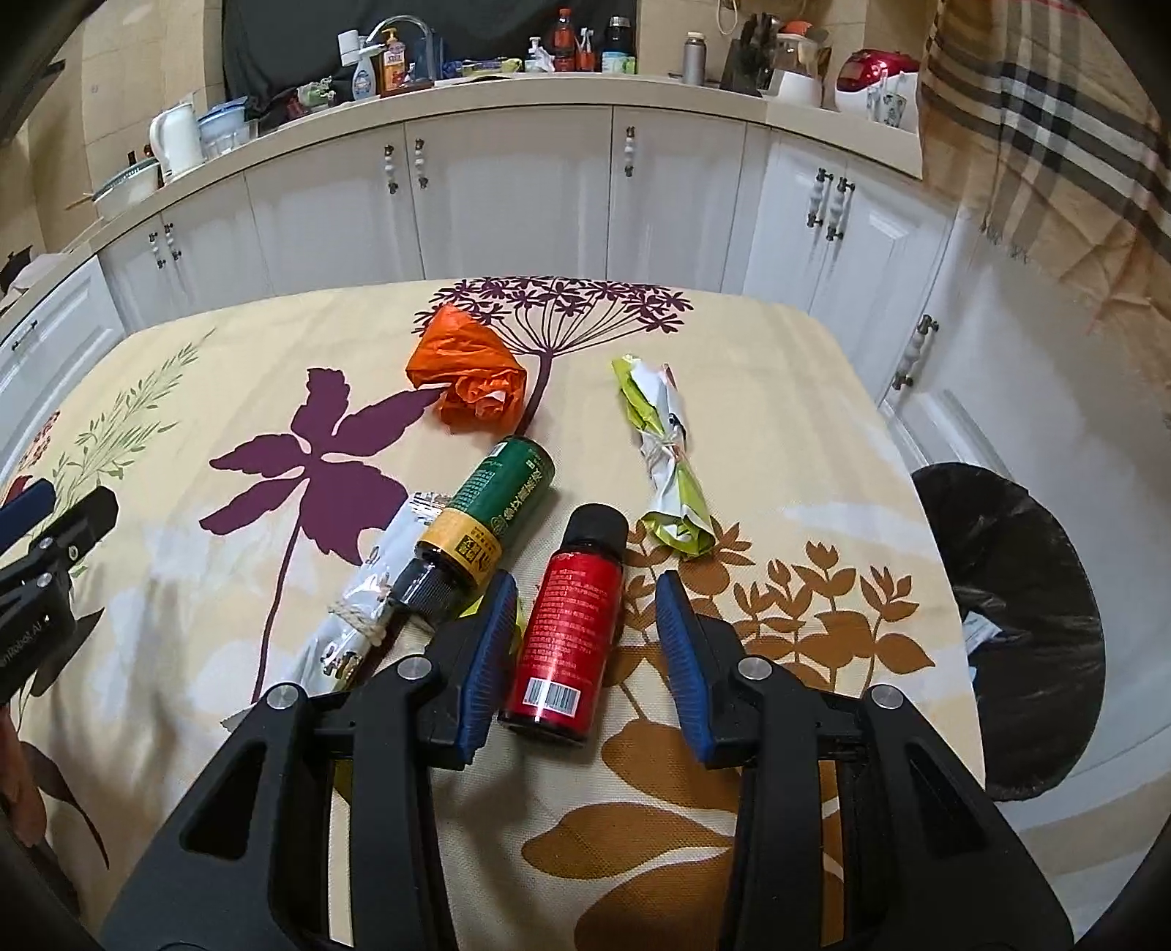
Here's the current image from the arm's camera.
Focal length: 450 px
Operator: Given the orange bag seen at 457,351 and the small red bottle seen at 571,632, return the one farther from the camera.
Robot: The farther one is the orange bag.
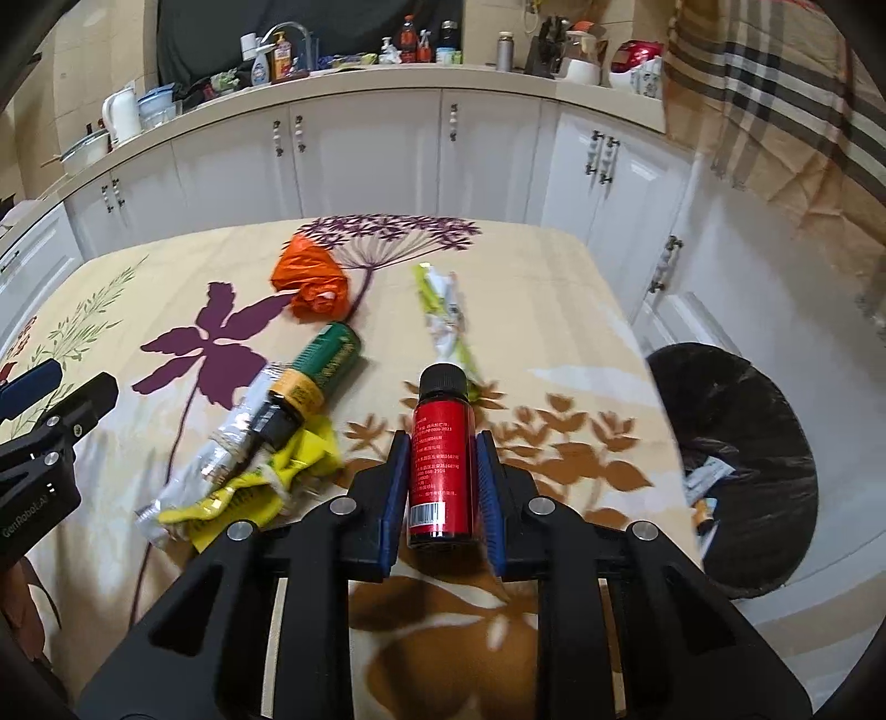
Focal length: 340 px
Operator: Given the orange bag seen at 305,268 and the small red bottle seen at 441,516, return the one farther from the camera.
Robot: The farther one is the orange bag.
